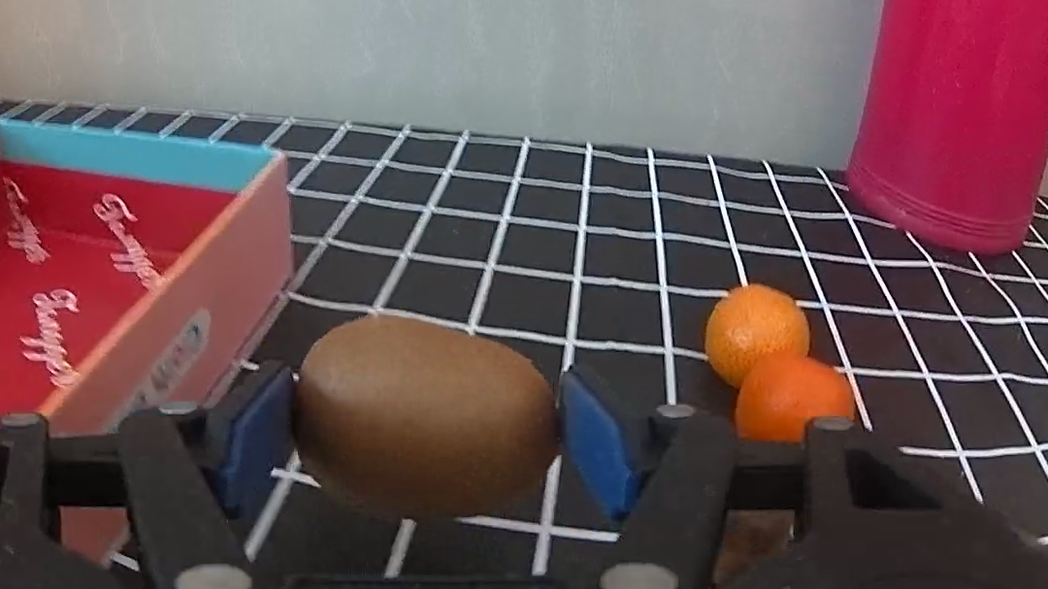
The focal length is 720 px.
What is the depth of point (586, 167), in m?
0.408
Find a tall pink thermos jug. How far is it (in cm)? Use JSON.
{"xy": [987, 4], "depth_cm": 28.3}
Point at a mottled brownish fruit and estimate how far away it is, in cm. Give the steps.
Position in the image: (421, 420)
Opposite edges: (297, 399), (556, 442)
Apparent span = sqrt((556 - 297)**2 + (442 - 399)**2) = 263 px
True span ~ 4.6 cm
Distance from the camera = focal length * true span / apparent span = 720 * 4.6 / 263 = 12.6 cm
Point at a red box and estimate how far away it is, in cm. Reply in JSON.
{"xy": [76, 276], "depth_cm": 29.0}
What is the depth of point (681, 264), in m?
0.317
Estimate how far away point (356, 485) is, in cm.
11.8
